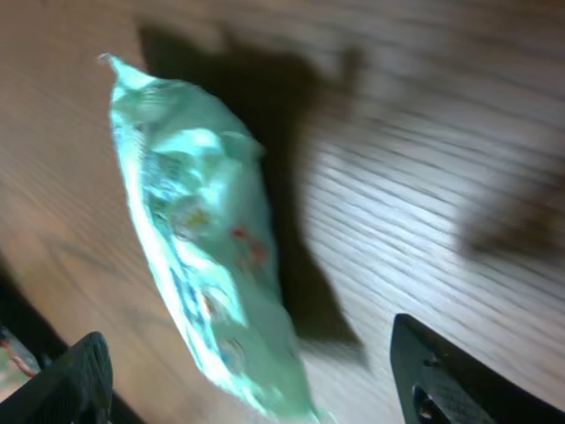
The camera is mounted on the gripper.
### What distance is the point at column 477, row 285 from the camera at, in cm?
10.7 centimetres.

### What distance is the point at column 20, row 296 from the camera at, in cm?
41.5 centimetres.

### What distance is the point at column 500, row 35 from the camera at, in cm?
7.9 centimetres.

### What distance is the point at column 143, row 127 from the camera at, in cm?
11.1 centimetres.

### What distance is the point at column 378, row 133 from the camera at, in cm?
10.1 centimetres.

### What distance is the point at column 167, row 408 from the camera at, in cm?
29.7 centimetres.

